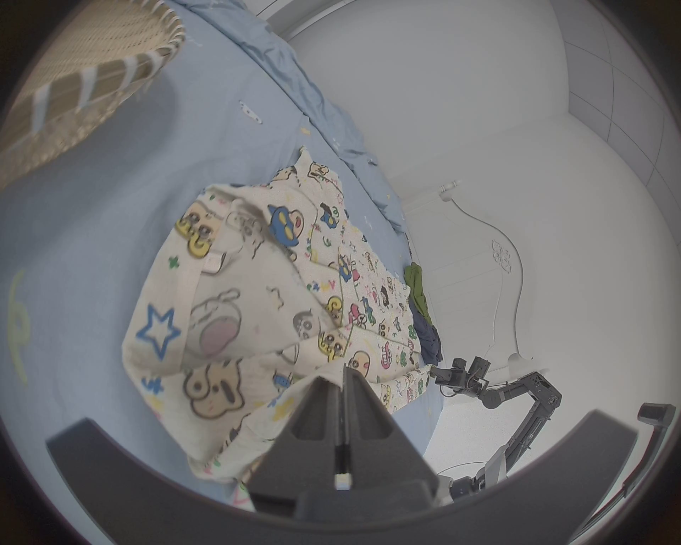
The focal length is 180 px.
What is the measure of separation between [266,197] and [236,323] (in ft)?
0.354

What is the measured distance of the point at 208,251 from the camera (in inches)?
4.25

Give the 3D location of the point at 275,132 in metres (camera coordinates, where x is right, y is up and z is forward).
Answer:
(-0.110, 0.236, 0.256)

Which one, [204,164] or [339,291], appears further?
[339,291]

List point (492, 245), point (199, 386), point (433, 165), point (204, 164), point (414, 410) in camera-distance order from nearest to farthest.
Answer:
1. point (199, 386)
2. point (204, 164)
3. point (414, 410)
4. point (492, 245)
5. point (433, 165)

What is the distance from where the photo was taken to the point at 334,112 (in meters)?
0.487

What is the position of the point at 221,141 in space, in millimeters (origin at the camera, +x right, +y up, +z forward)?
(-129, 142, 151)

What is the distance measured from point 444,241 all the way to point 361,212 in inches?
34.96

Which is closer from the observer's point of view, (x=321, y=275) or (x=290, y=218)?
(x=290, y=218)

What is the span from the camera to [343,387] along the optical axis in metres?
0.073

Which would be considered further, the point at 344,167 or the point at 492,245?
the point at 492,245

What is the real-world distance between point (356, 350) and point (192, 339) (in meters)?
0.198

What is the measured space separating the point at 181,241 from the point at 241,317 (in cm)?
6.6

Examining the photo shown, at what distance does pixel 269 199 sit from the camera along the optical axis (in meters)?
0.152

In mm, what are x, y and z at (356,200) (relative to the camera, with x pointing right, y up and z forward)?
(48, 211, 518)

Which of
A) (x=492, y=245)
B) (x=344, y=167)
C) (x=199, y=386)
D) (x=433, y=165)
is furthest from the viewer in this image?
(x=433, y=165)

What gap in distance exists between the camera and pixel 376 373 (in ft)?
0.864

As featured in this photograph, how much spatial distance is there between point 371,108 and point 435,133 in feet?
2.096

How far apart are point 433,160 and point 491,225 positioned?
900 mm

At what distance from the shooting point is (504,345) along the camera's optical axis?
73.0 centimetres

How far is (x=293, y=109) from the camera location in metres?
0.371

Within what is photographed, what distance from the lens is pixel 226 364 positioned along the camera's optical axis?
9.1cm

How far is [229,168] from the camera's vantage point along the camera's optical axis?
0.508 ft
